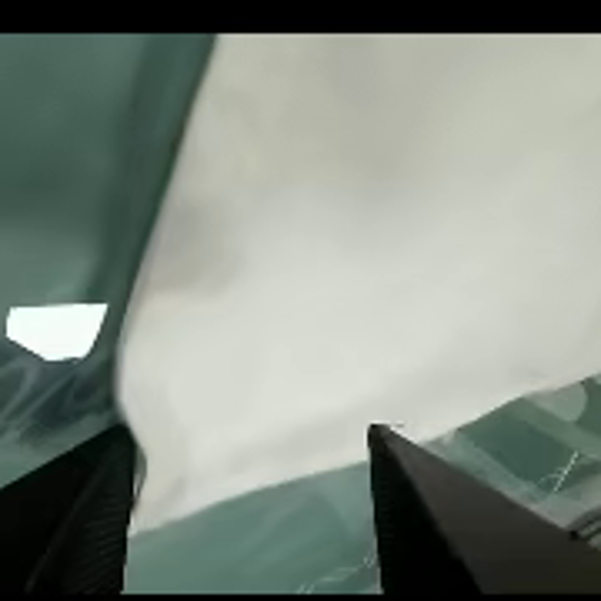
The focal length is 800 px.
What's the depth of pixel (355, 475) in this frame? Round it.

27cm

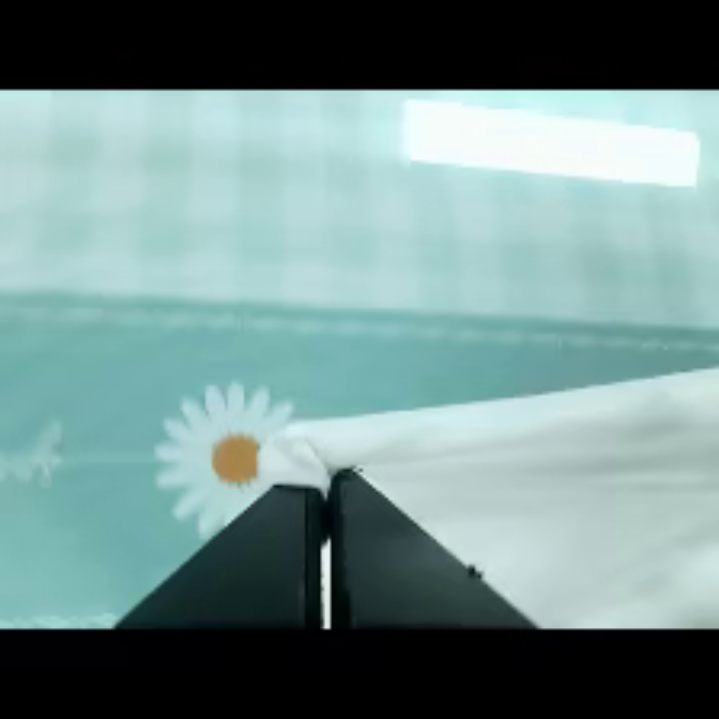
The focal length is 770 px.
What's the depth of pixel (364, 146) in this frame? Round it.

69cm

